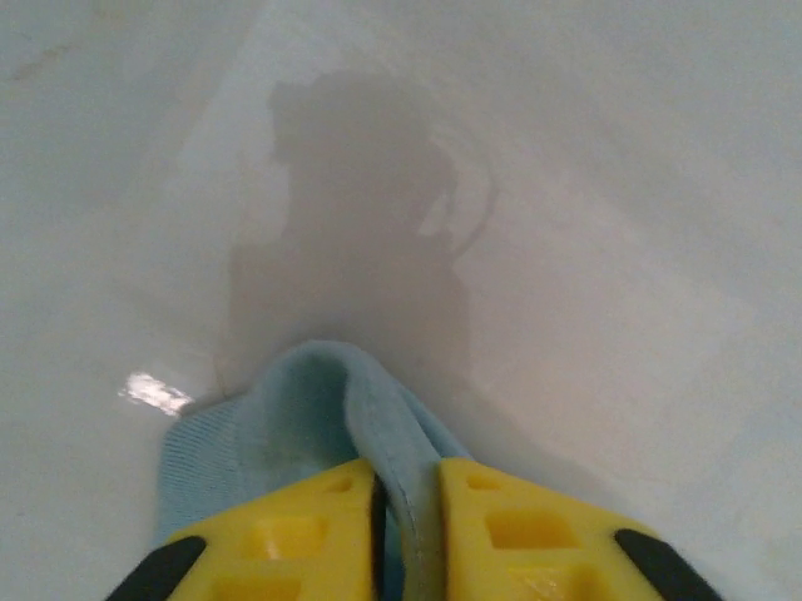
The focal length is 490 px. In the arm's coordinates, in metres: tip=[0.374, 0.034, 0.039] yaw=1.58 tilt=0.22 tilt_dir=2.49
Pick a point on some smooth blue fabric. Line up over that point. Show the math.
Smooth blue fabric: at (327, 407)
Going straight down, the gripper lands at: (409, 483)
Offset right in the picture ≈ -0.015 m
Offset up in the picture ≈ 0.011 m
Picture right, in the arm's axes = (cos(yaw), sin(yaw)) = (cos(1.58), sin(1.58)) = (-0.009, 1.000)
Picture up, in the arm's axes = (-sin(yaw), cos(yaw)) = (-1.000, -0.009)
Move = offset right × picture right + offset up × picture up = -0.015 × (-0.009, 1.000) + 0.011 × (-1.000, -0.009) = (-0.011, -0.015) m
New position = tip + move = (0.374, 0.034) + (-0.011, -0.015) = (0.363, 0.019) m
Length of the move = √((-0.011)² + (-0.015)²) = 0.019 m
Lined up to begin with (within 0.02 m)? 0.019 < 0.02, so yes
